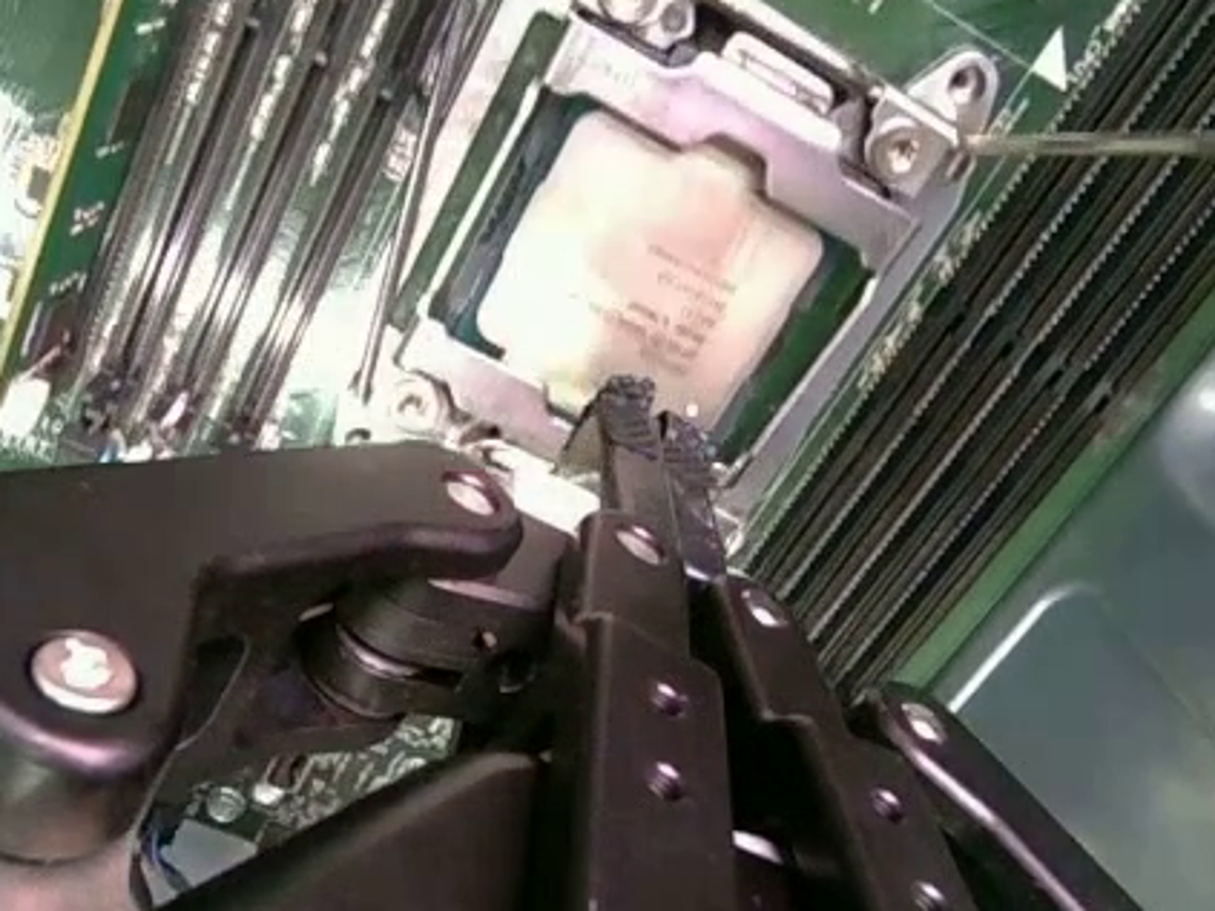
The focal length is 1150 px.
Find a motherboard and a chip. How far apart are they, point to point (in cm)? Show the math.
Motherboard: at (182, 260), depth: about 17.5 cm
Chip: at (653, 265), depth: about 17.3 cm
Difference in the image plane: about 7.2 cm
Depth difference = 17.5 - 17.3 = 0.2 cm
Straight-line distance = sqrt(difference in the image plane^2 + depth difference^2) = sqrt(7.2^2 + 0.2^2) = 7.2 cm
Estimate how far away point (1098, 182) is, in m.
0.17
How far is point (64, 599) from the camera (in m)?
0.07
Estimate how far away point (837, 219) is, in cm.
16.7
